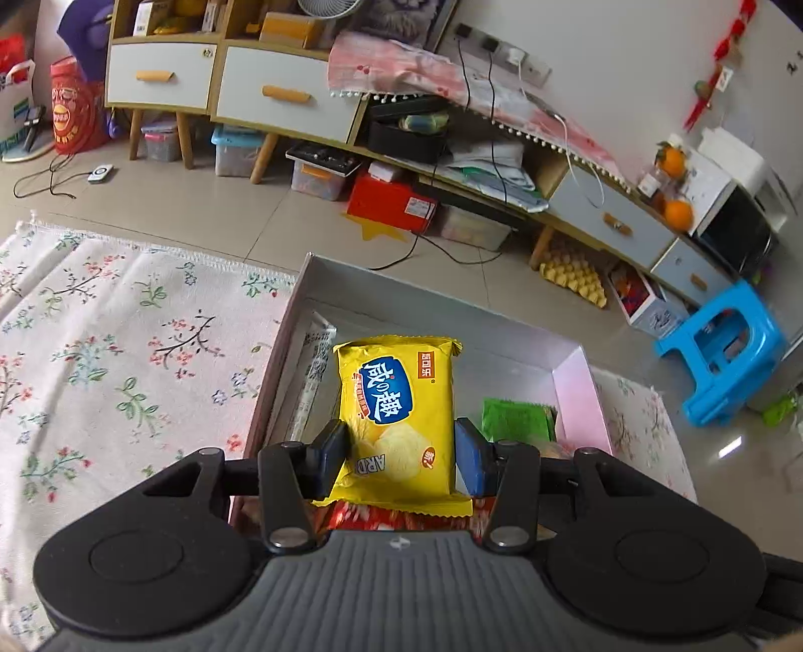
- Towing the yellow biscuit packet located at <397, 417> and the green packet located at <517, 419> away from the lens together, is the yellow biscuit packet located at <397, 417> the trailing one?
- Yes.
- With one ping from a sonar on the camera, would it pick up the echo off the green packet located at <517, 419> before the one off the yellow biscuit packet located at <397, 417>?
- No.
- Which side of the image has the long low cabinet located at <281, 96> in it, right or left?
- Left.
